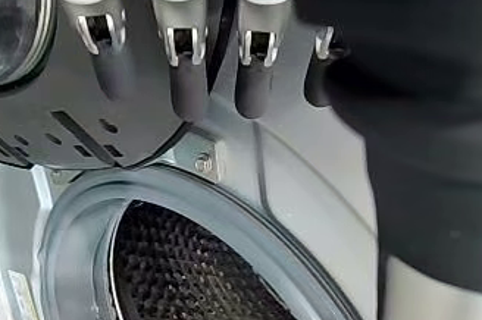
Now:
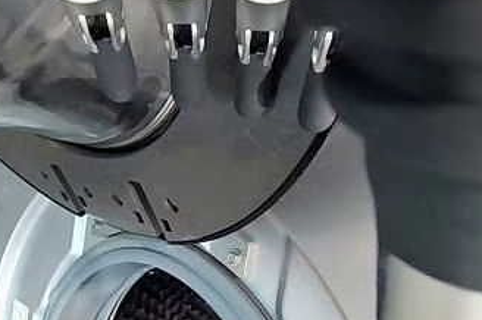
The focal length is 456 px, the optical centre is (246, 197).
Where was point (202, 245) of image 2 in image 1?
[164, 160]
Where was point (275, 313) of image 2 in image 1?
[263, 209]
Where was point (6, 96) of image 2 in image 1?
out of view
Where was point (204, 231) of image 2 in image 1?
[156, 143]
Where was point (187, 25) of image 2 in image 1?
on the gripper
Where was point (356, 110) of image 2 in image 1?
on the gripper
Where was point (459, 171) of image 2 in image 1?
on the gripper
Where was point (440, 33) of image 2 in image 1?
on the gripper
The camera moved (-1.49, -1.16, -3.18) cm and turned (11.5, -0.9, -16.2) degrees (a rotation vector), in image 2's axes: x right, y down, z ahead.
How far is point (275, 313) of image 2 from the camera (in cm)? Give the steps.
Match in image 1: (263, 209)
Lens distortion: small
Without the rotation = (263, 209) rotated by (-11.5, 0.9, 16.2) degrees = (253, 307)
Parallax in x = 253 - 275 = -22 px
Pixels from centre = 253 - 246 = 7 px
Depth = (focal length × move right - pixels from centre × move ahead) / parallax = (456 × (-1.49) - 7 × (-3.18)) / (-22) = (-679.44 - (-22.26)) / (-22) = -657.18 / (-22) = 29.9 cm
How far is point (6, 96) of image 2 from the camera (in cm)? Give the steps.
Match in image 1: out of view, so can't triangulate
Depth ≈ 22.7 cm
